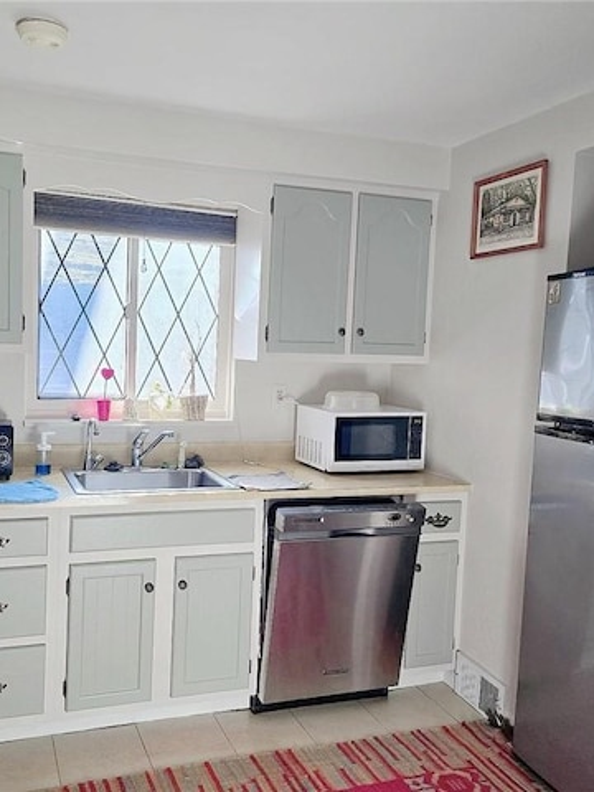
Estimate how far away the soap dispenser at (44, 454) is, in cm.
284.4
